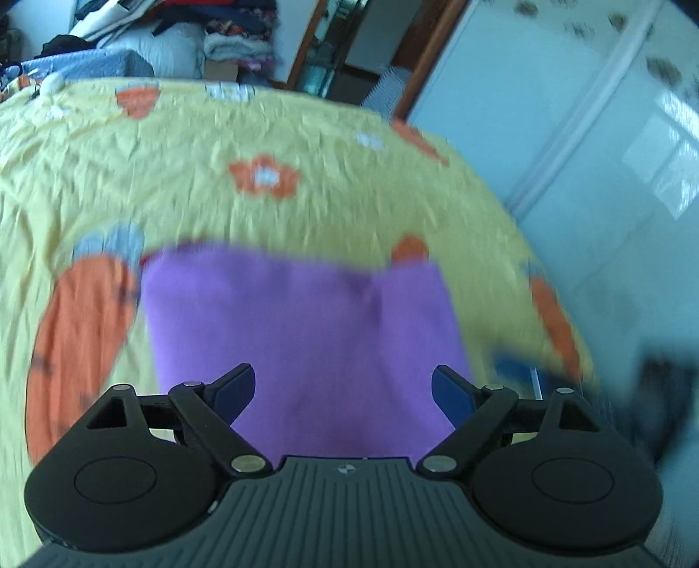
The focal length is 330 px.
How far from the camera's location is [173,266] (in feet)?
0.751

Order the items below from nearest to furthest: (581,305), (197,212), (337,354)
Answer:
(337,354), (197,212), (581,305)

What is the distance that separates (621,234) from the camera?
0.538 m

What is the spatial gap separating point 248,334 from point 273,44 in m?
2.331

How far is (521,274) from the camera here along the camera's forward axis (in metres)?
0.475

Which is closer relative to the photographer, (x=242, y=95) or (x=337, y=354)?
(x=337, y=354)

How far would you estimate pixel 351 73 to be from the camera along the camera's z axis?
333.0cm

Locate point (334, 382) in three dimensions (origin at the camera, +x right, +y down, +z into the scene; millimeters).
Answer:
(-8, 63, 227)

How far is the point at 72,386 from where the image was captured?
0.549 feet

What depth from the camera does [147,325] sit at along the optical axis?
0.206m

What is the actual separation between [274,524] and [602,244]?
840mm

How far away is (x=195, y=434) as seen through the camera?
68 millimetres

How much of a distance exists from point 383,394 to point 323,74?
3.797m

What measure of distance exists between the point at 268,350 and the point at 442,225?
0.347 meters

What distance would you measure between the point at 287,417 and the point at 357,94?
3.699m

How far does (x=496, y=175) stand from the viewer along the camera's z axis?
0.917 m

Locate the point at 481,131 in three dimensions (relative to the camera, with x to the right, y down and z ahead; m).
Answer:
(0.477, -0.567, 0.969)

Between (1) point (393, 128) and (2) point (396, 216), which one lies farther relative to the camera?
(1) point (393, 128)

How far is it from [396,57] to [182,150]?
2496 mm

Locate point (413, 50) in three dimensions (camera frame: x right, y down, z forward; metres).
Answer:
(0.496, -1.775, 1.854)

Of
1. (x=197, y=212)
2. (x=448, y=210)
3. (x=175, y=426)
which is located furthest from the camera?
(x=448, y=210)

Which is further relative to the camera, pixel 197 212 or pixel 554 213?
pixel 554 213

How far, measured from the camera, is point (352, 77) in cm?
324.7
